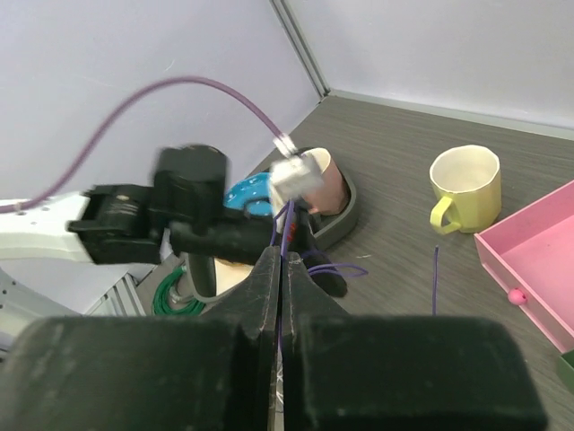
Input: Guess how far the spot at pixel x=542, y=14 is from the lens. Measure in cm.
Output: 46.2 centimeters.
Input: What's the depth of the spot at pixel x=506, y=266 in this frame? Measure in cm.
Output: 38.8 centimeters.
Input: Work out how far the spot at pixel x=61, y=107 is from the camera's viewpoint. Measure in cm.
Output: 67.3 centimeters.
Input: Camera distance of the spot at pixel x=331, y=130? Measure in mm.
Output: 835 millimeters.
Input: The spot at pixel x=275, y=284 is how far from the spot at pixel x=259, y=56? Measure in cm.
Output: 86.6 centimeters.
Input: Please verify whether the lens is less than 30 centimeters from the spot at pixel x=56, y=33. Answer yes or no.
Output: No.
